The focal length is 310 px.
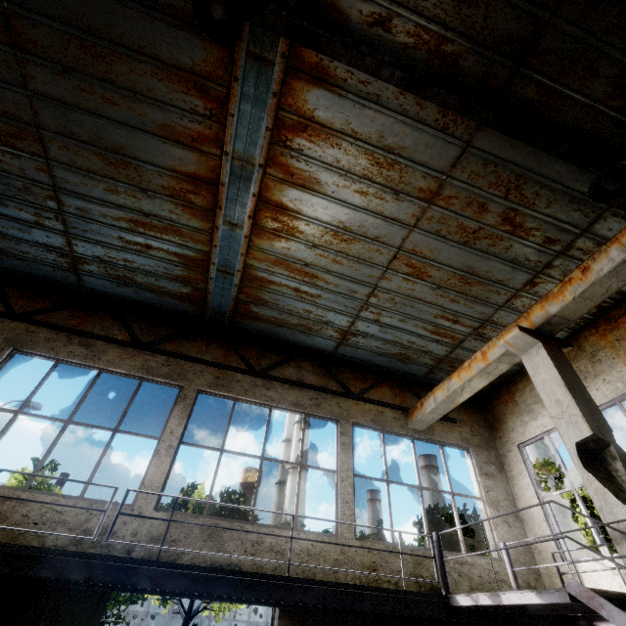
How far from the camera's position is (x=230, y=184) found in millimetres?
6195

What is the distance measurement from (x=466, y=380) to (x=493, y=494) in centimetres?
374

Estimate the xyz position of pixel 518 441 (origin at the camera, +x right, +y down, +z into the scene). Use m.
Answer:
(5.79, 3.62, 8.80)

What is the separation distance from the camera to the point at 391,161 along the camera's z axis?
5652 millimetres

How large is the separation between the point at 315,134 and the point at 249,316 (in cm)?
501

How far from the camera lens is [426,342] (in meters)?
8.97

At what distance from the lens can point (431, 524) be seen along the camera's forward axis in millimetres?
18422

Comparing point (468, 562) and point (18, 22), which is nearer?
point (18, 22)

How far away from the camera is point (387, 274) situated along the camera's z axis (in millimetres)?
7406

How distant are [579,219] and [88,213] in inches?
397

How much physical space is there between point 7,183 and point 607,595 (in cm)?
1103

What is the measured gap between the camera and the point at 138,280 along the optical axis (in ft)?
26.6

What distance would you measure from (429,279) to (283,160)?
4199 mm

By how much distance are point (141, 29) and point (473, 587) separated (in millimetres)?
11899

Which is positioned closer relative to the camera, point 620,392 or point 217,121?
point 217,121

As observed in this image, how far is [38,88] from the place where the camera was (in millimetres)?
5180

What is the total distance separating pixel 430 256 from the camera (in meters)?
6.97

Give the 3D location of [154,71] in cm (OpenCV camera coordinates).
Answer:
(-252, -382, 495)

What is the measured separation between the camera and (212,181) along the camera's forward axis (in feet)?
20.2

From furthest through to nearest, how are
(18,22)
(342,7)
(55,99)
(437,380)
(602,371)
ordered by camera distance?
(437,380) > (602,371) > (55,99) > (18,22) > (342,7)

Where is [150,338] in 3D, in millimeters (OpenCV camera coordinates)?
(-4256, 677, 8180)

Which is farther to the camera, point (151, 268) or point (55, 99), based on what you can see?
point (151, 268)

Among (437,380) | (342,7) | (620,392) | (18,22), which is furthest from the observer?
(437,380)
